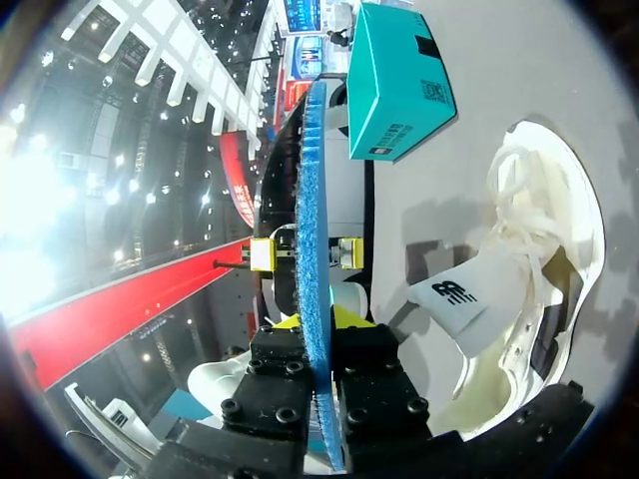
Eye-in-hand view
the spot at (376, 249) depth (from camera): 0.86 m
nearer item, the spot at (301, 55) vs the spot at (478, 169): the spot at (478, 169)
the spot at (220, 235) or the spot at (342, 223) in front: the spot at (342, 223)
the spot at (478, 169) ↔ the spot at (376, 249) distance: 0.65 m
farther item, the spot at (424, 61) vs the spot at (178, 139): the spot at (178, 139)
